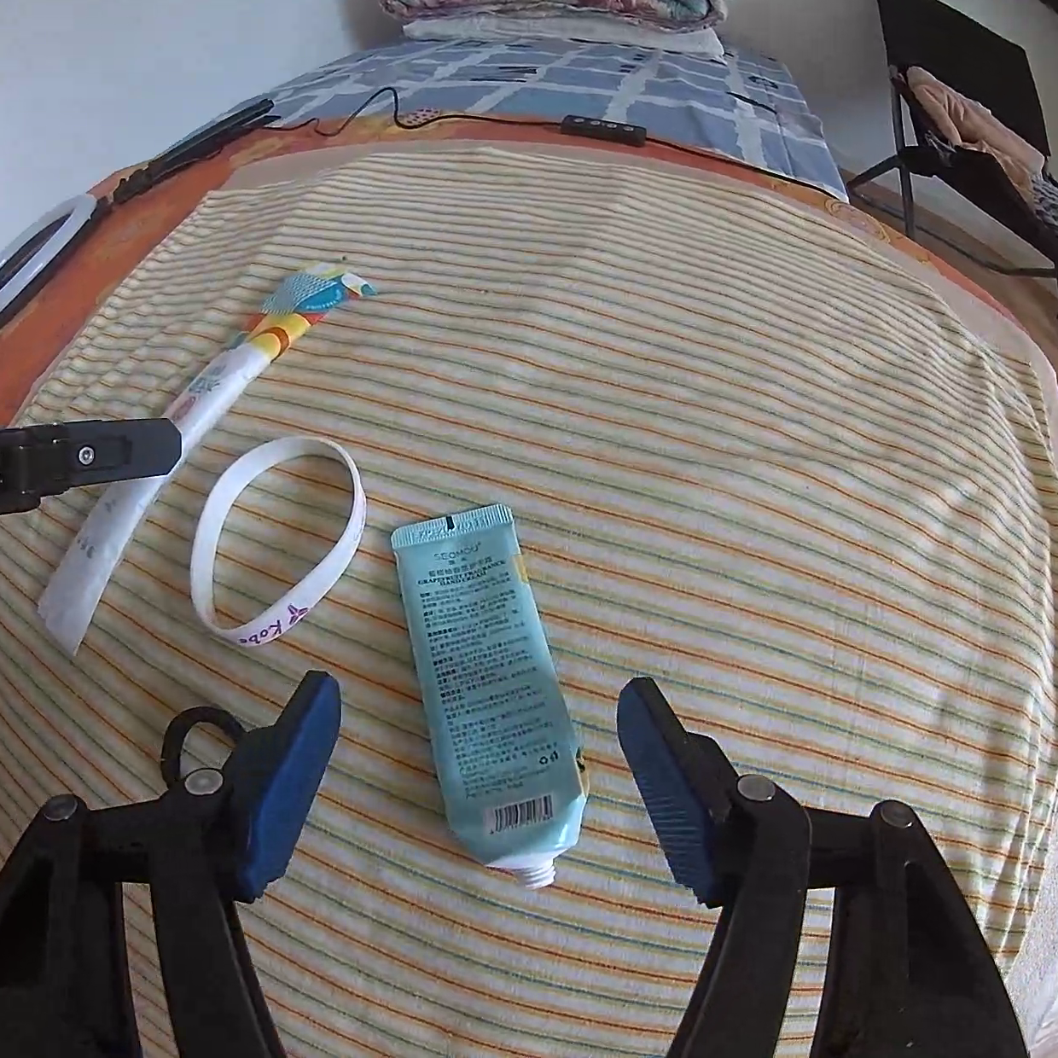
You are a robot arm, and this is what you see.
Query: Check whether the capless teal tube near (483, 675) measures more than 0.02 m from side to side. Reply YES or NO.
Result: YES
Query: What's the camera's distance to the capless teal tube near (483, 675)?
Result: 13.3 cm
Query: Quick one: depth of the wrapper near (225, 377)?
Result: 17.6 cm
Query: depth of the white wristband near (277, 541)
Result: 16.7 cm
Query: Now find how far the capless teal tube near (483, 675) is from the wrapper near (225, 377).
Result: 14.3 cm
